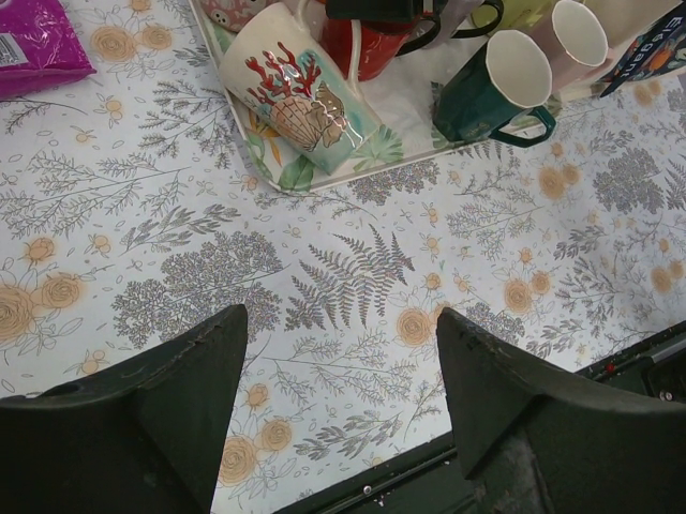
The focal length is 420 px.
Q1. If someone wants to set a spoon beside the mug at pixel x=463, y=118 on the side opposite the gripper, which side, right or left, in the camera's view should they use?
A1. right

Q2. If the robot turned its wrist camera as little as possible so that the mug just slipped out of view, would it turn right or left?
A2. left

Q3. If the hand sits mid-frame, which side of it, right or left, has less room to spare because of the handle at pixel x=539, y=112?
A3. right

